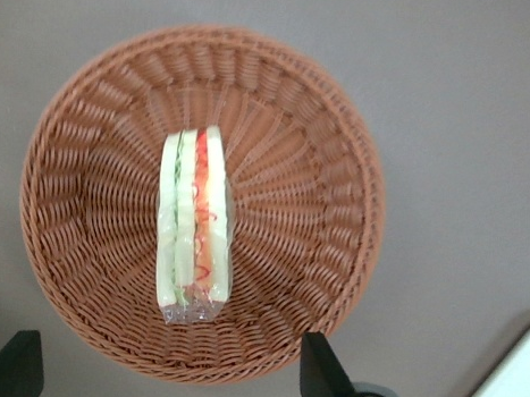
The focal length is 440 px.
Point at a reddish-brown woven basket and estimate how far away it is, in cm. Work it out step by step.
Position in the image: (303, 169)
Endpoints: (22, 204), (383, 204)
Span in the image = 383 - 22 = 361 px
Real span ≈ 29.1 cm
Distance = focal length · real span / span in the image = 440 · 29.1 / 361 = 35.5 cm
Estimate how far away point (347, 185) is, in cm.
35.8
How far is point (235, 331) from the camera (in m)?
0.399
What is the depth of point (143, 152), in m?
0.393
